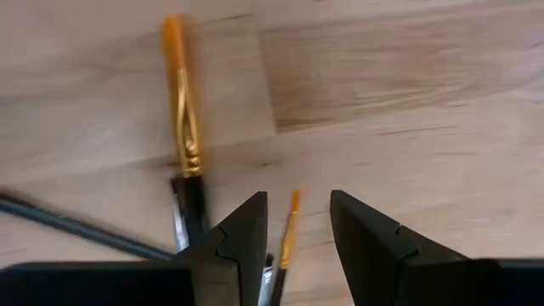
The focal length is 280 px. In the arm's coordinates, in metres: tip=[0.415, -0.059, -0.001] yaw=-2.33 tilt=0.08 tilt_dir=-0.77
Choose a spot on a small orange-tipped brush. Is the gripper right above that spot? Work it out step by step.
Small orange-tipped brush: pixel (287, 229)
Going straight down, the gripper lands at: (302, 191)
Gap right in the picture ≈ -0.007 m
Gap up in the picture ≈ -0.018 m
Picture right, in the arm's axes = (cos(yaw), sin(yaw)) = (cos(-2.33), sin(-2.33)) = (-0.688, -0.725)
Picture up, in the arm's axes = (-sin(yaw), cos(yaw)) = (0.725, -0.688)
Move = gap right × picture right + gap up × picture up = -0.007 × (-0.688, -0.725) + (-0.018) × (0.725, -0.688) = (-0.008, 0.017) m
Goal = tip + move = (0.415, -0.059) + (-0.008, 0.017) = (0.407, -0.042) m
Distance to move = √((-0.008)² + 0.017²) = 0.019 m
Lined up (within 0.02 m)? 0.019 < 0.02, so yes
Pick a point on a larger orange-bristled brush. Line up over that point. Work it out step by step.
Larger orange-bristled brush: pixel (184, 101)
Going straight down, the gripper lands at: (302, 191)
Gap right in the picture ≈ -0.046 m
Gap up in the picture ≈ 0.038 m
Picture right, in the arm's axes = (cos(yaw), sin(yaw)) = (cos(-2.33), sin(-2.33)) = (-0.688, -0.725)
Picture up, in the arm's axes = (-sin(yaw), cos(yaw)) = (0.725, -0.688)
Move = gap right × picture right + gap up × picture up = -0.046 × (-0.688, -0.725) + 0.038 × (0.725, -0.688) = (0.059, 0.007) m
Goal = tip + move = (0.415, -0.059) + (0.059, 0.007) = (0.474, -0.052) m
Distance to move = √(0.059² + 0.007²) = 0.059 m
Lined up before moving (within 0.02 m)? 0.059 ≥ 0.02, so no
